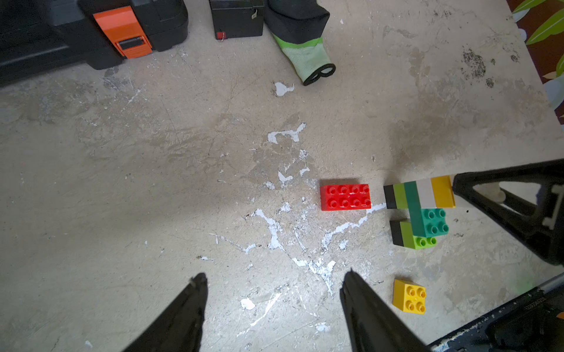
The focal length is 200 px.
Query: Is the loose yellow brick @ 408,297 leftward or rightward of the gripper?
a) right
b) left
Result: a
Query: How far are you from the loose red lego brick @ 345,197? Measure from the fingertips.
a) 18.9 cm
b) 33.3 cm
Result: a
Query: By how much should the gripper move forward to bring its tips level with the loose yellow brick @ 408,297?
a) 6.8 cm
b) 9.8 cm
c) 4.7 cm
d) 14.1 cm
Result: b
